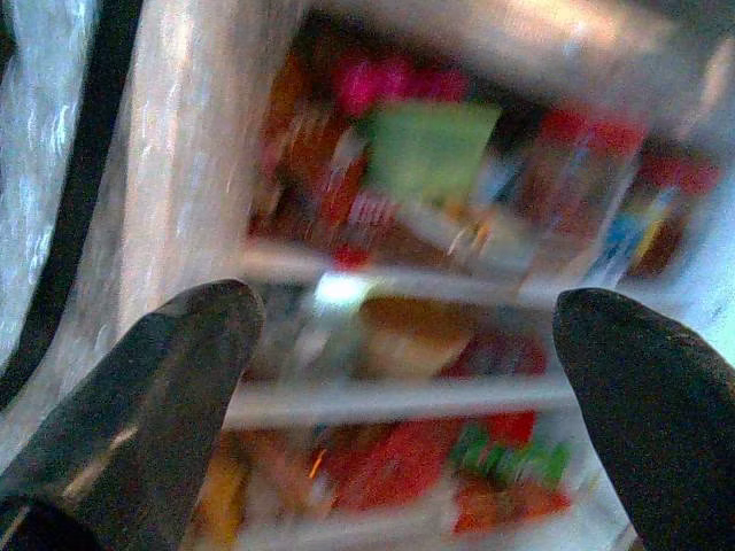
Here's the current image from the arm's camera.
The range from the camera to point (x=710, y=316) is 583 mm.
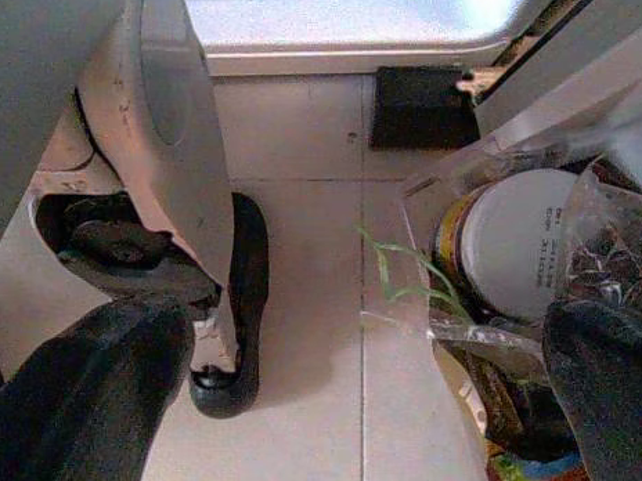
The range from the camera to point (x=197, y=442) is 539 mm.
